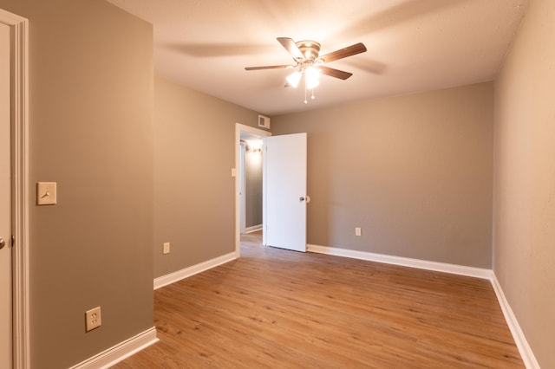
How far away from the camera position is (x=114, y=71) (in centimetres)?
179

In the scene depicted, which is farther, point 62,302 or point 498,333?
point 498,333

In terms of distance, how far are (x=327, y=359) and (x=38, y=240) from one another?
73.6 inches

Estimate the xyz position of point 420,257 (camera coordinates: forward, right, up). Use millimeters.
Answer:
(3670, 1904, -978)

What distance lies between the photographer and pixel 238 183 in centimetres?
416

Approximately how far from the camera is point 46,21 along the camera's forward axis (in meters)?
1.49

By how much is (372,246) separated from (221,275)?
2.17 m

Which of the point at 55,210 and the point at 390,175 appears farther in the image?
the point at 390,175

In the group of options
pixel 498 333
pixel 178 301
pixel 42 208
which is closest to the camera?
pixel 42 208

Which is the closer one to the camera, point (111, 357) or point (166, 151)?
point (111, 357)

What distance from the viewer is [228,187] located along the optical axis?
4012 millimetres

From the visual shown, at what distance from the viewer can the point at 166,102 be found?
3.12m

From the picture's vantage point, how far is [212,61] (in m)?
2.67

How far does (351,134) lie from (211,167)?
2.13 m

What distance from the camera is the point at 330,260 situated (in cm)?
405

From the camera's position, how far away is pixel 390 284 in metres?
3.12

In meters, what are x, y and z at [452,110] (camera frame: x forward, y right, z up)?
(3.44, 2.18, 0.93)

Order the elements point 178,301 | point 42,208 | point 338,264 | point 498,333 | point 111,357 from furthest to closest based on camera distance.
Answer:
point 338,264 > point 178,301 > point 498,333 > point 111,357 > point 42,208

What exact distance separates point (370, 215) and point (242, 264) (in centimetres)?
198

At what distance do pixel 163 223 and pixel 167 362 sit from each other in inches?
63.1

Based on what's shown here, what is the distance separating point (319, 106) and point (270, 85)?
1.27m

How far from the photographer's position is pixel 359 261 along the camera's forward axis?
3.99 meters

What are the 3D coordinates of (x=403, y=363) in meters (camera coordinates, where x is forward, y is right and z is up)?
(1.80, 0.83, -1.17)
